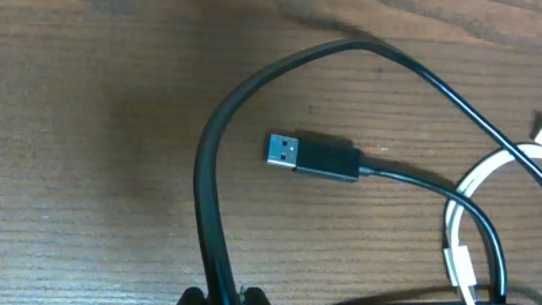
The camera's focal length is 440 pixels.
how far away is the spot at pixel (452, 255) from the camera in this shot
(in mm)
Somewhere near 206 mm.
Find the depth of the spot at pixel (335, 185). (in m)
0.19 m, roughly.
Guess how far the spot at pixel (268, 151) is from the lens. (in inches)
Around 7 in.
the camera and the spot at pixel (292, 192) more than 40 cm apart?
No.
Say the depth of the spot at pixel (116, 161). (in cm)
Approximately 17 cm.
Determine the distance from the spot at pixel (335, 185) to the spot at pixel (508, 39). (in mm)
Close to 116 mm.
